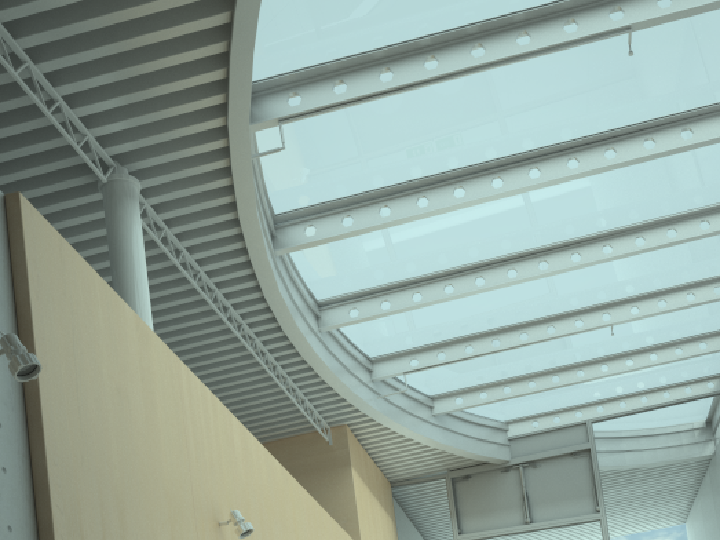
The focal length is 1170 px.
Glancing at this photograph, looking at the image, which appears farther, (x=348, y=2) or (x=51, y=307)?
(x=348, y=2)

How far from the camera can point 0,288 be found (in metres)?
5.51

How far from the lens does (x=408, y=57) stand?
27.4 feet

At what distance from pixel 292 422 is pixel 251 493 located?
438cm

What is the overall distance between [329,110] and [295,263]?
2604 millimetres

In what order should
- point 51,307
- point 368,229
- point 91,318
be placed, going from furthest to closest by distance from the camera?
point 368,229
point 91,318
point 51,307

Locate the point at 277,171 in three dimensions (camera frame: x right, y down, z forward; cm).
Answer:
(-58, -65, 936)

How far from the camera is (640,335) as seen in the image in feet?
45.6

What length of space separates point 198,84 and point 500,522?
957cm

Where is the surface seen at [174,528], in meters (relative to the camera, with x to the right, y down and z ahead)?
(-1.08, 1.41, 6.71)

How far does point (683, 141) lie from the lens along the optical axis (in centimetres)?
966

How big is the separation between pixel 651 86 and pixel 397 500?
26.6 ft

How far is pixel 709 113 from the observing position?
31.8ft

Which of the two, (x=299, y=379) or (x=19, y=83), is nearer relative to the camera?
(x=19, y=83)

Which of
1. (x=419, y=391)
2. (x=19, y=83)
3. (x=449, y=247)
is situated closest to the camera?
(x=19, y=83)

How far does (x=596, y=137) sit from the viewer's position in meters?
9.72

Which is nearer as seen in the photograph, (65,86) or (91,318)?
(91,318)

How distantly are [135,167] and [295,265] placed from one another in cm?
291

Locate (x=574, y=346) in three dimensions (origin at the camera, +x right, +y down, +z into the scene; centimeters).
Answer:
(245, 81, 1383)

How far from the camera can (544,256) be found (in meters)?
11.4

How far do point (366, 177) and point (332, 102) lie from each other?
1410 millimetres

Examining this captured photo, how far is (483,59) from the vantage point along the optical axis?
27.1ft

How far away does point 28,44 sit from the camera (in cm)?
686
